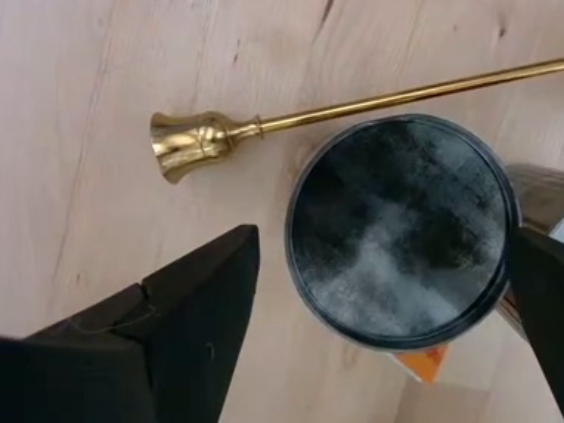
distance from fingertips to the dark round tin at (x=402, y=227) (millimetres): 50
